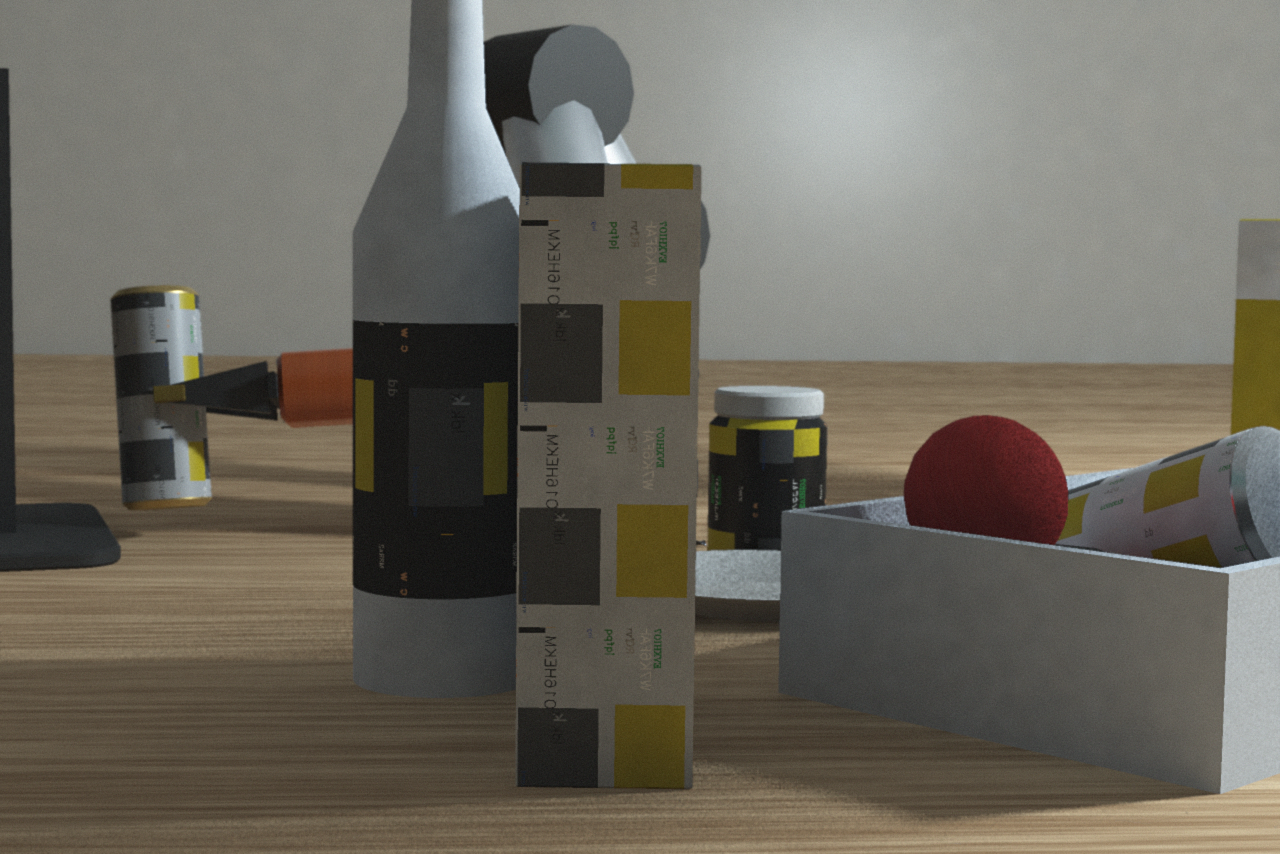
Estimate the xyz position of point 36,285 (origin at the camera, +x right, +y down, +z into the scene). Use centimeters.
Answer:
(-98.7, -23.1, 319.8)

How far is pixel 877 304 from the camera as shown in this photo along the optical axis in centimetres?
330.4

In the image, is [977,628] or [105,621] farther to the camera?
[105,621]

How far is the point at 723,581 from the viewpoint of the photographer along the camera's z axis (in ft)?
3.419

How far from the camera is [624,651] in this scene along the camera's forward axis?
65.0 centimetres

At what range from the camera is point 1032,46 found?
328.4cm

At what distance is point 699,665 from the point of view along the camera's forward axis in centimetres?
85.2

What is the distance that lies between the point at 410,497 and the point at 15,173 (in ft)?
8.564

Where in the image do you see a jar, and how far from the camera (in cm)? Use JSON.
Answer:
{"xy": [763, 463], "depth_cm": 109.1}

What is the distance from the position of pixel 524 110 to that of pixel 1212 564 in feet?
2.083

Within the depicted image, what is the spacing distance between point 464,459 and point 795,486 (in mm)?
355

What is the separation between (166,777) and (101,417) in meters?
1.444

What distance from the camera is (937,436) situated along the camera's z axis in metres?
0.785

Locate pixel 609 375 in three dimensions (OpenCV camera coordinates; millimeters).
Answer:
(-10, -17, 642)

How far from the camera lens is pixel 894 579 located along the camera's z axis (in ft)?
2.473

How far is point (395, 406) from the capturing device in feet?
2.550

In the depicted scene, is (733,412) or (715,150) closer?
(733,412)

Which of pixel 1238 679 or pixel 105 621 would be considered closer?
pixel 1238 679
